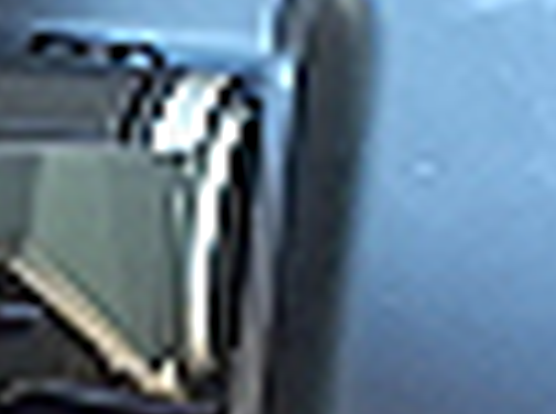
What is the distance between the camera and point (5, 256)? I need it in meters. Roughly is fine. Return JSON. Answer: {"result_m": 0.24}
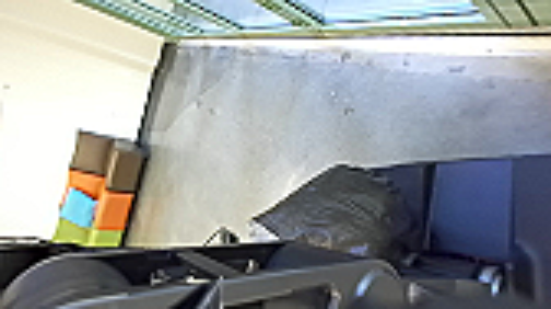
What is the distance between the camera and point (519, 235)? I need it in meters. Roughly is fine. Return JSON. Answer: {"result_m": 0.60}
